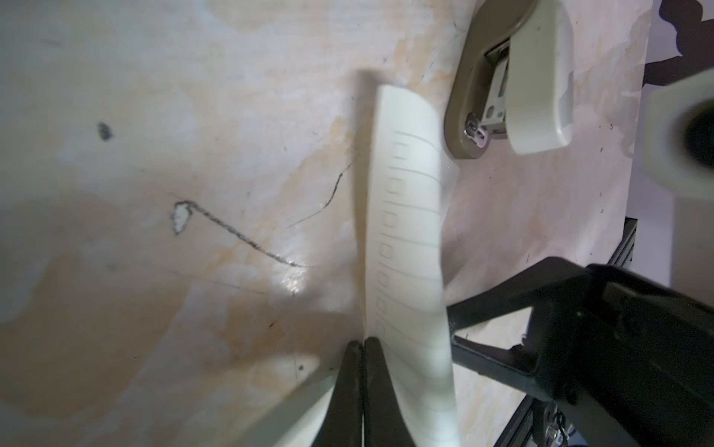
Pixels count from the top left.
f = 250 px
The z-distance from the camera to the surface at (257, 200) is 6.9 cm.
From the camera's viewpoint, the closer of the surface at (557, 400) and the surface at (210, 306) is the surface at (210, 306).
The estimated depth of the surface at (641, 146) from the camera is 42.5 cm.
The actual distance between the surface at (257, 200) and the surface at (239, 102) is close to 2.4 cm.
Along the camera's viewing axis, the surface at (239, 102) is 6.3 cm out.
